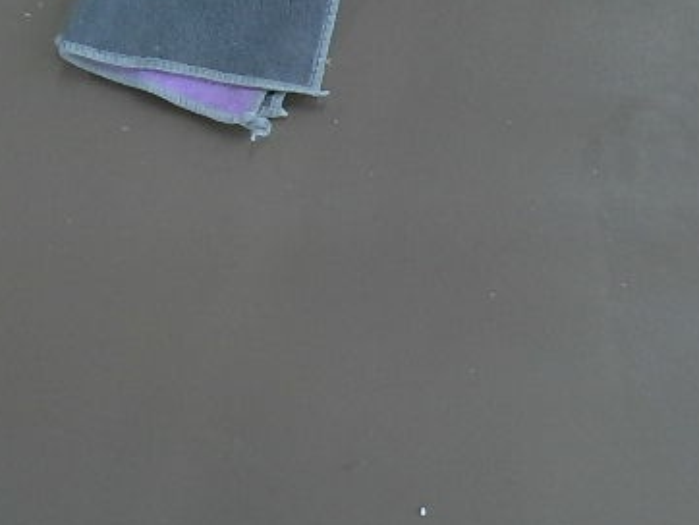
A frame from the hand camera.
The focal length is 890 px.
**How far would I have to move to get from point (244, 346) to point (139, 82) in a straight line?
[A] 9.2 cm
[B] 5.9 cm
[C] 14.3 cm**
[C] 14.3 cm

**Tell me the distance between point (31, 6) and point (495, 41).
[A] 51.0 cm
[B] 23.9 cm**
[B] 23.9 cm

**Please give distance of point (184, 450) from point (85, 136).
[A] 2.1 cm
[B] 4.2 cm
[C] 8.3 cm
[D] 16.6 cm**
[D] 16.6 cm

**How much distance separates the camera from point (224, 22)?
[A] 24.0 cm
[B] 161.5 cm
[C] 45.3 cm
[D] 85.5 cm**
[C] 45.3 cm

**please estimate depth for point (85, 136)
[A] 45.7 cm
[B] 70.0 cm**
[A] 45.7 cm

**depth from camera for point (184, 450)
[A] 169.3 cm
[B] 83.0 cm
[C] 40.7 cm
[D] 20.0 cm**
[C] 40.7 cm

